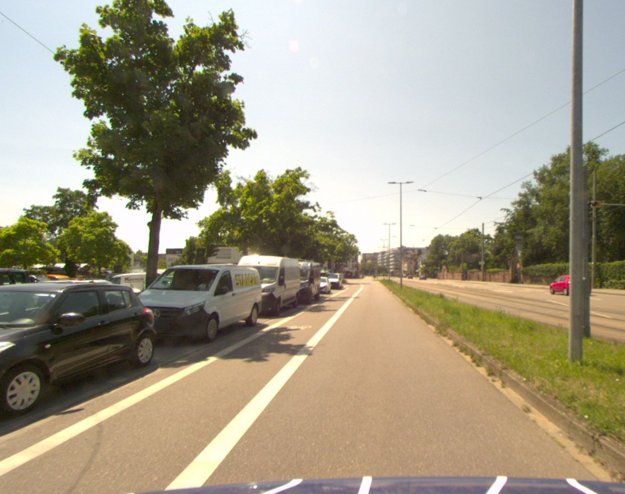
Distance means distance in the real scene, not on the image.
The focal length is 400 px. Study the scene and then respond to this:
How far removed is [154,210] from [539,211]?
151ft

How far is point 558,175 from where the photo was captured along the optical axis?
57.6 metres

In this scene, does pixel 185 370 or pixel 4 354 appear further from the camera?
pixel 185 370

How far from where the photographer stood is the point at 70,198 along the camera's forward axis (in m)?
58.0

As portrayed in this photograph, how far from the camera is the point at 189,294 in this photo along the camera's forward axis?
1019 centimetres

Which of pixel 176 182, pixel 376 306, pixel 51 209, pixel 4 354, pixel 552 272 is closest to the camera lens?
pixel 4 354

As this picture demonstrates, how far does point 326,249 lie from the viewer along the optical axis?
49789mm

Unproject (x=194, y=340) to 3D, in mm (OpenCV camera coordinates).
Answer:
(-2589, 2140, 9367)

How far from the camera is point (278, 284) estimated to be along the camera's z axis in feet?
53.6

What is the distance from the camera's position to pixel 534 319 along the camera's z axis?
13.4m

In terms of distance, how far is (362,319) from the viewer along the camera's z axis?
14.4 meters

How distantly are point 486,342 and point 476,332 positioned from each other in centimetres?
128

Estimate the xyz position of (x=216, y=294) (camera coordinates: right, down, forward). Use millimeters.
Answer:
(-2311, 1215, 10354)

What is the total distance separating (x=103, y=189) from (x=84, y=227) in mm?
38231

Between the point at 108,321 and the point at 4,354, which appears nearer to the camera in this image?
the point at 4,354

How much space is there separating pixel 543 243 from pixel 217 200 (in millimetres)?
41762

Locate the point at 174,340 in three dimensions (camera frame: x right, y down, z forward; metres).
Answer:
(-2.72, 1.92, 8.45)

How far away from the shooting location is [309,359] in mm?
8032

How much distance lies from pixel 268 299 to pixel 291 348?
21.2ft

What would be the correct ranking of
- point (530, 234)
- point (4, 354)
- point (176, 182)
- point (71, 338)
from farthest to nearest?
point (530, 234), point (176, 182), point (71, 338), point (4, 354)

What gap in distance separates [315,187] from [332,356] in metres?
22.8

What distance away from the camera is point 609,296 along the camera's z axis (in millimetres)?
24677

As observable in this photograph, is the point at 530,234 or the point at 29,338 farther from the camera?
the point at 530,234
